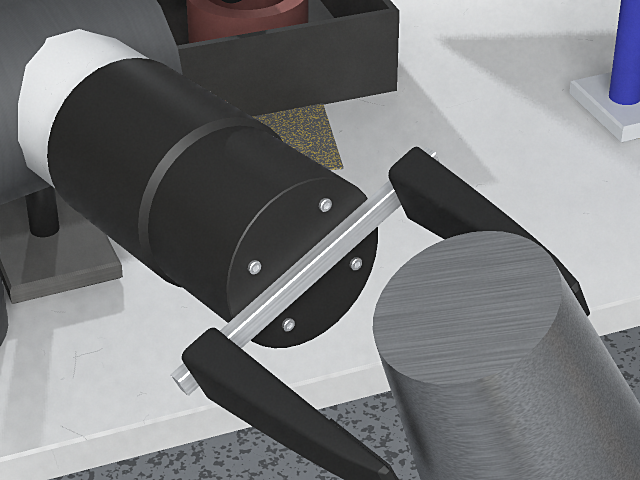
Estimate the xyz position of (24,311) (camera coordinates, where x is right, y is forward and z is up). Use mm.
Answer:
(-202, 1053, -49)

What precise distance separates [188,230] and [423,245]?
580 mm

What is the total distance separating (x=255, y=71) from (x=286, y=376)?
0.324m

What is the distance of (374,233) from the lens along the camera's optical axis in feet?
1.853

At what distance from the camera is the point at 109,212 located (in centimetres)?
58.7

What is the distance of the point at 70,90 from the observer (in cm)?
61.8

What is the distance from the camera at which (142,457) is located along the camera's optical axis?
192.2cm

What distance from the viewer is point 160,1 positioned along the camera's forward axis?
1.415 metres

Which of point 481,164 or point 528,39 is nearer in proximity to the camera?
point 481,164

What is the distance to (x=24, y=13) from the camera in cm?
65.4

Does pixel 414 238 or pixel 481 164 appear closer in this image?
pixel 414 238

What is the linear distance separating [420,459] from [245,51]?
79.0 centimetres

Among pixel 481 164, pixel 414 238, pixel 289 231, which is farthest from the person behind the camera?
pixel 481 164

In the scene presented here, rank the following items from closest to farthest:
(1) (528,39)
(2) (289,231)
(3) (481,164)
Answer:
(2) (289,231) < (3) (481,164) < (1) (528,39)

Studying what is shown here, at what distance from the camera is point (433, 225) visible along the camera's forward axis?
54.7cm

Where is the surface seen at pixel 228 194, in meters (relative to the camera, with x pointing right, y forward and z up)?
(-0.032, 0.539, 0.016)

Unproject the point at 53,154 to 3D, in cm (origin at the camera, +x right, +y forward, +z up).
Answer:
(-10.7, 61.6, 3.4)

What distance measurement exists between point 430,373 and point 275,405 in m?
0.082

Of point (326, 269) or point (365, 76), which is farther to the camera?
point (365, 76)

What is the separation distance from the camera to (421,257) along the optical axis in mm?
459

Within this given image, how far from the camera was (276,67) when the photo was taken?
1.236 m

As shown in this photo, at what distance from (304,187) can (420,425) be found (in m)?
0.120

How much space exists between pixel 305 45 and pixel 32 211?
0.915 feet
